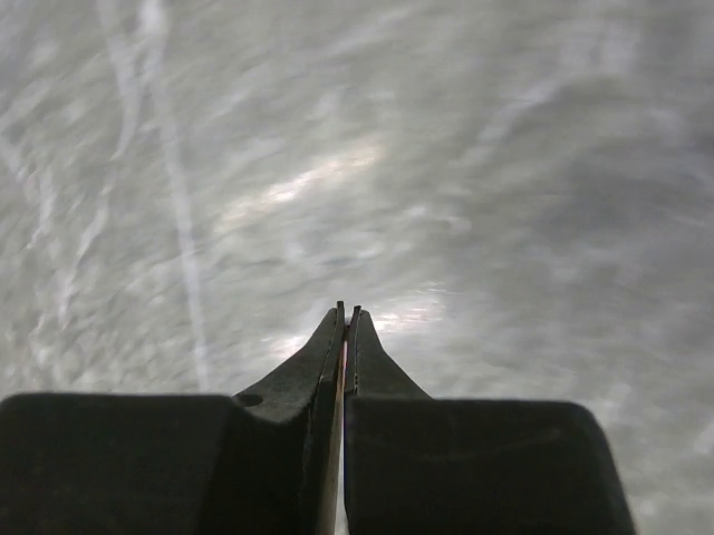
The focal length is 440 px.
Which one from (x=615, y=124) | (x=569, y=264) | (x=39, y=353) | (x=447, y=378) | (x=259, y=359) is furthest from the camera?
(x=39, y=353)

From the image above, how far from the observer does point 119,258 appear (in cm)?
27.0

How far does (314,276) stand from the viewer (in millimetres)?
235

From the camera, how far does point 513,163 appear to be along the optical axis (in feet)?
0.626

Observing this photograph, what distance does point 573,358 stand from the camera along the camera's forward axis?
20.8cm

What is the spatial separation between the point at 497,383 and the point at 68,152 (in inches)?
10.92

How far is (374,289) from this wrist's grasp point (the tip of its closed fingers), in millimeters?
79

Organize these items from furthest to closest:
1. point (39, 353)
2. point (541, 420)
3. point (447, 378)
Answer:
point (39, 353)
point (447, 378)
point (541, 420)

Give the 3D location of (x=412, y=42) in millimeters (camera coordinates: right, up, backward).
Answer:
(20, 96, -188)

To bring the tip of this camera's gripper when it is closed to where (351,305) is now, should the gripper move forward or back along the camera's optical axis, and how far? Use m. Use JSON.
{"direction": "forward", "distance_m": 0.085}

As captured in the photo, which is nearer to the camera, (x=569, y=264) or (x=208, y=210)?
(x=569, y=264)

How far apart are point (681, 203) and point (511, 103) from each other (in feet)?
0.263

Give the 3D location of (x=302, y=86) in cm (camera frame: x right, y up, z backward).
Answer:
(-3.0, 8.5, -20.7)

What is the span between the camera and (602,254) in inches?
7.53

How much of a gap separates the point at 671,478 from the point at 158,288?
29.6 cm

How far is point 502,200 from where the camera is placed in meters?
0.196

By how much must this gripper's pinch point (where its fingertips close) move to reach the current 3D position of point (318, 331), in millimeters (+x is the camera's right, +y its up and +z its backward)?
(-7, 0, 30)

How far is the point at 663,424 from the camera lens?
205 mm

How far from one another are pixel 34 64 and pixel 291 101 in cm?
16.1

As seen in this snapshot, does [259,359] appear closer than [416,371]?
No

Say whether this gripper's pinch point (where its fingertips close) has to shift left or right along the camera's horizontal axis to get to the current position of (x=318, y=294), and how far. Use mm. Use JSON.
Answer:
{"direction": "left", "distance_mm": 20}

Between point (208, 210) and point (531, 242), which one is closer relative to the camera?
point (531, 242)

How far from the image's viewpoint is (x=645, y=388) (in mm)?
203

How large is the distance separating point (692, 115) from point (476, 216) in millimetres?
90

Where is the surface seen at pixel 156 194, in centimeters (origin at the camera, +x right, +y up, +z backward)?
(-11.9, 4.0, -24.9)

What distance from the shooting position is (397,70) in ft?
0.634

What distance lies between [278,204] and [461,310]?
10.8 cm
